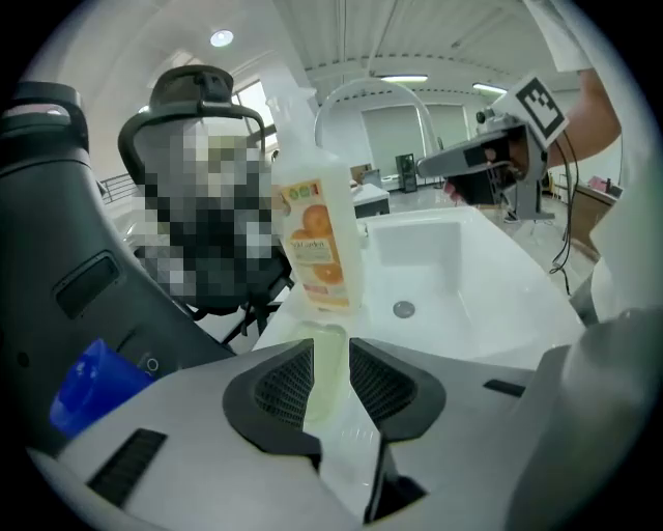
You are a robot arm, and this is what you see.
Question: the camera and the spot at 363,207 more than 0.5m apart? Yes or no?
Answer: yes

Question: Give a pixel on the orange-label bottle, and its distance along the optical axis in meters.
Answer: 316,239, 0.180m

